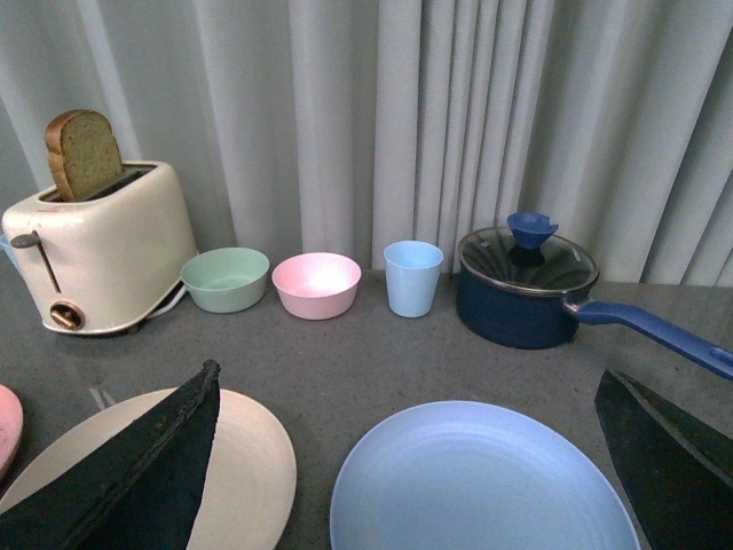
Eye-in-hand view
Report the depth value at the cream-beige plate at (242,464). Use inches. 15.2 inches or so.
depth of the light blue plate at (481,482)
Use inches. That's 15.1 inches.
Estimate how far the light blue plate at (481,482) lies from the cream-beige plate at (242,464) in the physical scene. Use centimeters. Close to 20.4 centimeters.
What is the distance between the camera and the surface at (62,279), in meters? It's 0.491 meters away.
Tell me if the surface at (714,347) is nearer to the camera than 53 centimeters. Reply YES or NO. YES
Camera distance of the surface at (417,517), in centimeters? Maybe 35.6 centimeters.
